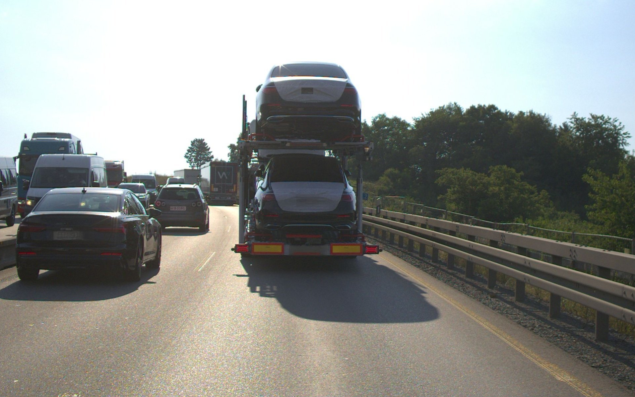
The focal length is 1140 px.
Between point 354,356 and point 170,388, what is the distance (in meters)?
2.29

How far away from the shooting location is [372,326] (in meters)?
12.4

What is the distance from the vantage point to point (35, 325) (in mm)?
11953

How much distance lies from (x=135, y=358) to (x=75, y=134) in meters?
44.4

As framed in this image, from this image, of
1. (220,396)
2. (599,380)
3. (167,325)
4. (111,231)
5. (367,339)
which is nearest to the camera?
(220,396)

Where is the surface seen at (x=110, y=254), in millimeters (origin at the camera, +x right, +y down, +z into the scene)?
(-2918, 791, 16021)

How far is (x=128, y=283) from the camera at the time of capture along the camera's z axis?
17208mm

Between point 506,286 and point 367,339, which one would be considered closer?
point 367,339

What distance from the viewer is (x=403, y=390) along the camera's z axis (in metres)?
8.47

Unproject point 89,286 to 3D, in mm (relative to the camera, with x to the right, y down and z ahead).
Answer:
(-3354, 1277, 16676)

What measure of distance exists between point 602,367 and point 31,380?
15.7 ft

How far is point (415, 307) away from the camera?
1436 centimetres

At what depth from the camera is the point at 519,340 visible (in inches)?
448

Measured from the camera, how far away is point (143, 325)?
12.2 m

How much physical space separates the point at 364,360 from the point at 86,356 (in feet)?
8.03

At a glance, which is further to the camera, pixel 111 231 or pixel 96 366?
pixel 111 231

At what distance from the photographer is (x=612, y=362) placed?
10.1 m

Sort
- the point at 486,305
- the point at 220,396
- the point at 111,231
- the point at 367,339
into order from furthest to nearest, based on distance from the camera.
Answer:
the point at 111,231, the point at 486,305, the point at 367,339, the point at 220,396

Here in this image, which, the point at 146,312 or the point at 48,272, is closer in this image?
the point at 146,312

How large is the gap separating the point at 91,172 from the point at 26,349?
27551 mm

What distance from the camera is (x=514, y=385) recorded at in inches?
349

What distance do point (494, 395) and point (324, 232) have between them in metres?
12.7

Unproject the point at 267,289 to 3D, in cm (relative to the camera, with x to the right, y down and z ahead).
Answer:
(-73, 132, 1672)
